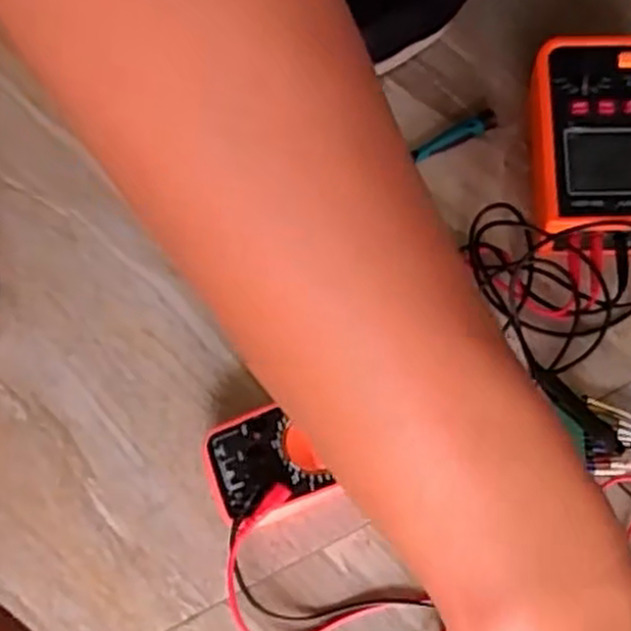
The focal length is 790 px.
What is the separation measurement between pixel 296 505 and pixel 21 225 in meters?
0.331

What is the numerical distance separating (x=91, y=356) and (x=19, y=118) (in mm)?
220

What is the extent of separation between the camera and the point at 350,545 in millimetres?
561

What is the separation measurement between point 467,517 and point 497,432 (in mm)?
25

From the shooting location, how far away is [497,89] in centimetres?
66.5

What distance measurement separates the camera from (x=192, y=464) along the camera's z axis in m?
0.596

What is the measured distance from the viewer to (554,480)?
20.8cm

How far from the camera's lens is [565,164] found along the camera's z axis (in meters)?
0.582

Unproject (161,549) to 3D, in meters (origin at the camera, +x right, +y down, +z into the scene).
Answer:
(-0.109, 0.170, 0.582)

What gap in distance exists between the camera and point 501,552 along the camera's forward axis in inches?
8.06

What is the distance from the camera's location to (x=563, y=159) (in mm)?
580

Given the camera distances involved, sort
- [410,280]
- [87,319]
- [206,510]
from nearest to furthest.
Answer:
[410,280]
[206,510]
[87,319]

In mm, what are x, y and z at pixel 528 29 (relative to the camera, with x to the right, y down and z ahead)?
(190, -252, 699)

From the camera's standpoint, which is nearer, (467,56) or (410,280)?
(410,280)

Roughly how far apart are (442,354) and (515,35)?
0.582 m

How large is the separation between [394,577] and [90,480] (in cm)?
23.4

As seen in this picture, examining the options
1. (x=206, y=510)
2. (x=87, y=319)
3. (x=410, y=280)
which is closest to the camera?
(x=410, y=280)

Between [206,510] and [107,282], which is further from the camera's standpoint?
[107,282]

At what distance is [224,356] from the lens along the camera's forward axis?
2.012 ft

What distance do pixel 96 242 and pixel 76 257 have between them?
0.020 m

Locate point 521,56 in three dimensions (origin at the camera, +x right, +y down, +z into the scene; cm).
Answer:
(18.5, -23.0, 70.6)

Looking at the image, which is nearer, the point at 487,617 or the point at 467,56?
the point at 487,617

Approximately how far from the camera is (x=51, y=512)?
0.604 meters
